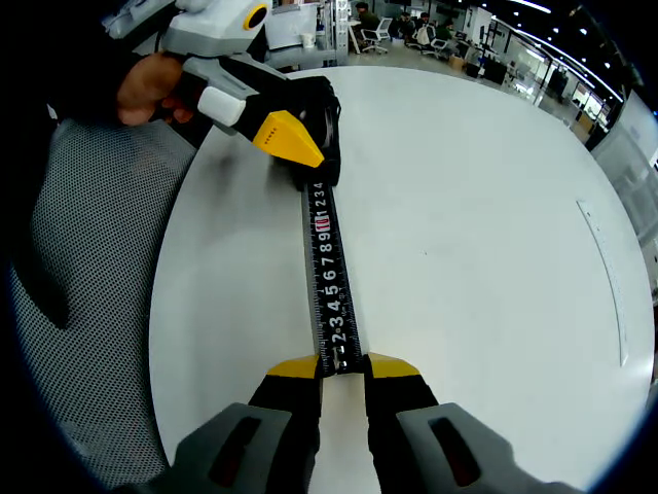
the spot at (186, 302) depth value: 143 millimetres
the blade located at (327, 278) camera distance: 129 millimetres
camera-nearest of the spot at (289, 340) and the spot at (370, 203): The spot at (289, 340)
the spot at (395, 302) distance from viewpoint: 140 millimetres
Euclidean the blade located at (327, 278)–the spot at (381, 196): 93 millimetres
the spot at (503, 274) z distance from camera: 145 millimetres
